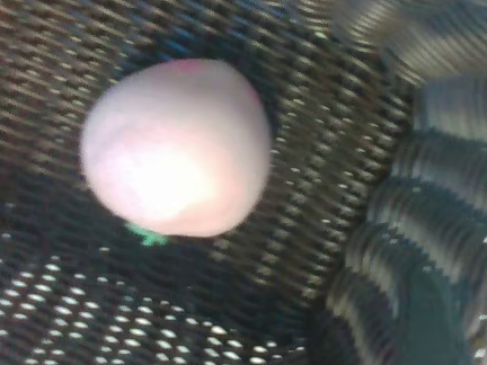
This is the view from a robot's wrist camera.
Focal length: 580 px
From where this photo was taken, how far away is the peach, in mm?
189 millimeters

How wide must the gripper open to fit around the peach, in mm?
66 millimeters

